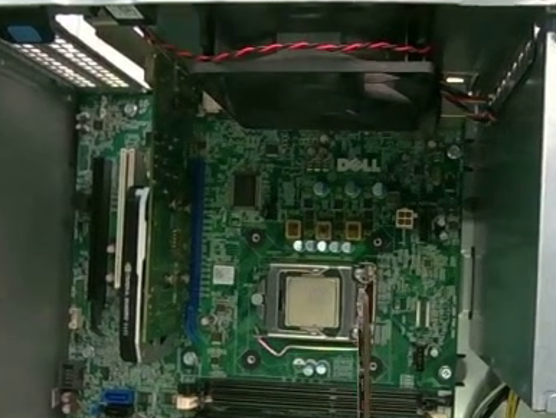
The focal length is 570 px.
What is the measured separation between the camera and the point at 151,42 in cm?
27.3

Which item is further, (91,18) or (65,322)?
(65,322)

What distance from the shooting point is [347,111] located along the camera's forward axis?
0.27 metres

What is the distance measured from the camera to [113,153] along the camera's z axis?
0.38 m

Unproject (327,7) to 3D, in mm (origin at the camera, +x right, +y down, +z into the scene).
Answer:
(18, -69, 203)

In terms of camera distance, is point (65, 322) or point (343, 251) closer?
point (343, 251)

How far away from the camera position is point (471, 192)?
339 millimetres

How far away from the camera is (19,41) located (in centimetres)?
25.9

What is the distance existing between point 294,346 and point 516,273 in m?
0.16

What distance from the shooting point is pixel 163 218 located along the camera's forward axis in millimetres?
306

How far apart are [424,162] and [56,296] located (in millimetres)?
240

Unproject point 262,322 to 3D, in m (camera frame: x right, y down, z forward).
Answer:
(-0.009, 0.070, 0.349)

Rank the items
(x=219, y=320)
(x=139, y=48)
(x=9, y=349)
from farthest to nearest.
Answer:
(x=219, y=320) > (x=9, y=349) > (x=139, y=48)

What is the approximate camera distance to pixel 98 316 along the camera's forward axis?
0.36 meters

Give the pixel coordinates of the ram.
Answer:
(362, 368)

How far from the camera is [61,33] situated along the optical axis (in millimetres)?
286

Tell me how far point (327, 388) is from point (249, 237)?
4.06 inches

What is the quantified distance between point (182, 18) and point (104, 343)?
0.735 feet
